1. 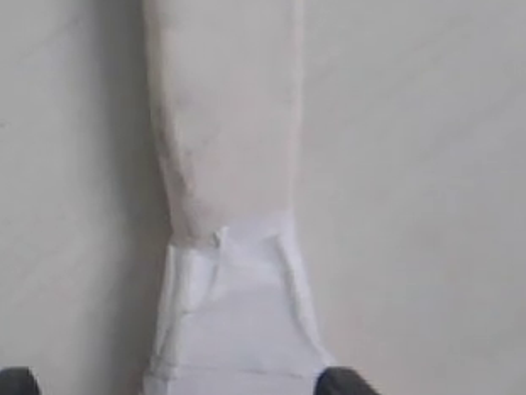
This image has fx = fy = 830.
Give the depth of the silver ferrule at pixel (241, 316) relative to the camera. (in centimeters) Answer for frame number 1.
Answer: It's 14.5 cm away.
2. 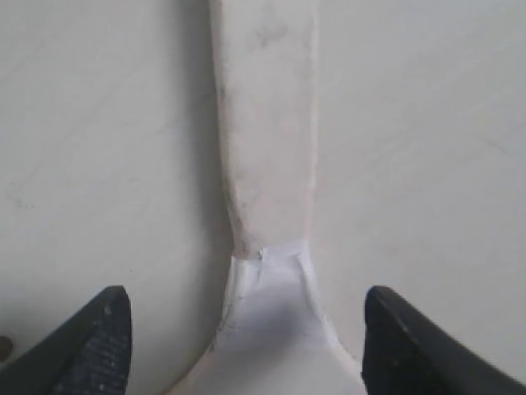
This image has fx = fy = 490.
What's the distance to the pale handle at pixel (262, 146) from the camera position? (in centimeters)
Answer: Approximately 12.7 cm.
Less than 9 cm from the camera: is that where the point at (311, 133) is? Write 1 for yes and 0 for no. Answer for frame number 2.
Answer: 0
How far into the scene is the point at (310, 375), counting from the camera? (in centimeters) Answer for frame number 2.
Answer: Looks like 15.2 cm.
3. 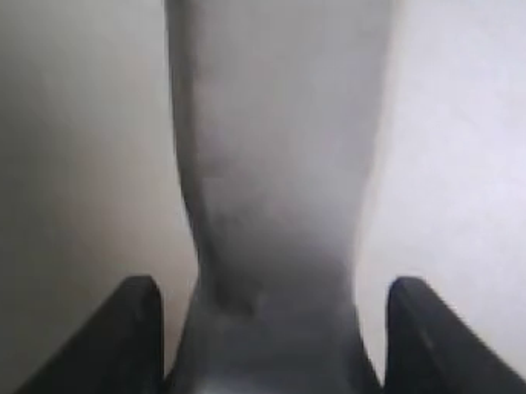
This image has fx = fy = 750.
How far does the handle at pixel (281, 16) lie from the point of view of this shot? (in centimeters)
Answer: 8.2 cm, roughly.
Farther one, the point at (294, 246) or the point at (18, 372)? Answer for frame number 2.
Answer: The point at (294, 246) is deeper.
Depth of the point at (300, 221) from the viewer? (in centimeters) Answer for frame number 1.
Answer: Estimated at 15.5 cm.
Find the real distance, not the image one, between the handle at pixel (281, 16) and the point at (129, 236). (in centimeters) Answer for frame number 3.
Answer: Approximately 7.2 cm.
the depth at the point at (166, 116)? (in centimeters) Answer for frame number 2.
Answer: 13.5 cm or so.
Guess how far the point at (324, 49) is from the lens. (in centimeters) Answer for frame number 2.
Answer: It's roughly 13.2 cm from the lens.
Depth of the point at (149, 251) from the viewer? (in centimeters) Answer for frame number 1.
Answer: It's 15.2 cm away.
